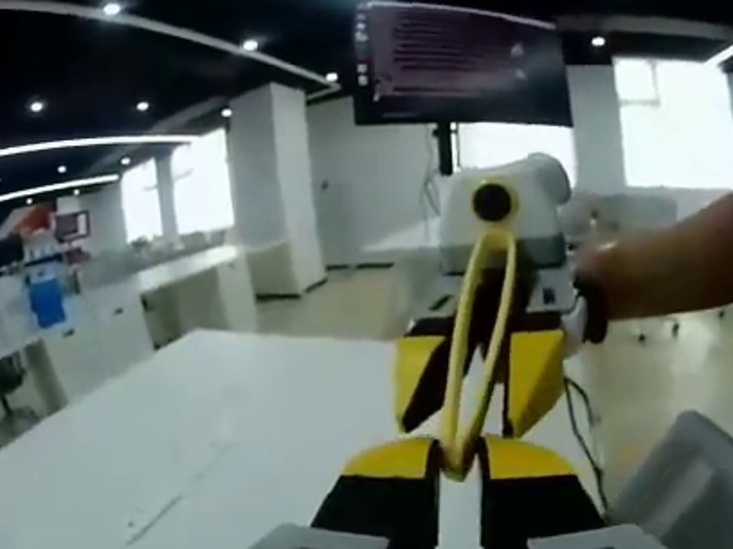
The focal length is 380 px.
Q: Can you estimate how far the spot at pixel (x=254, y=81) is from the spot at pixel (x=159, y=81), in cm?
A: 125.8 cm
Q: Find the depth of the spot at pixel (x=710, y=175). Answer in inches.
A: 122.5 in
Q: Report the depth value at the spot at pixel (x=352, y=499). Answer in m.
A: 0.074 m
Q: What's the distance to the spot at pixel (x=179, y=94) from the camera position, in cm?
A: 414.6 cm
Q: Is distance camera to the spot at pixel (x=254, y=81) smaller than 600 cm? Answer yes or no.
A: yes
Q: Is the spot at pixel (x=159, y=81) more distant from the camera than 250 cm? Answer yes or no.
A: yes
